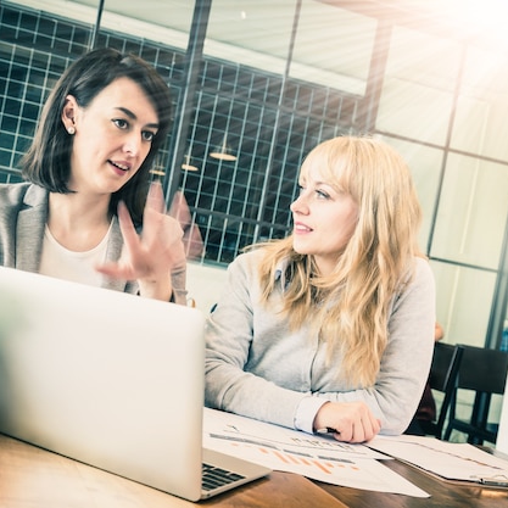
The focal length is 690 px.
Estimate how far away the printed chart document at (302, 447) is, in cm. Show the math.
Opposite edges: (203, 440), (429, 496)
Actual span ≈ 38.7 cm
Span in the image = √((429 - 203)² + (496 - 440)²) = 233 px
Depth = focal length × actual span / span in the image = 690 × 38.7 / 233 = 114.6 cm
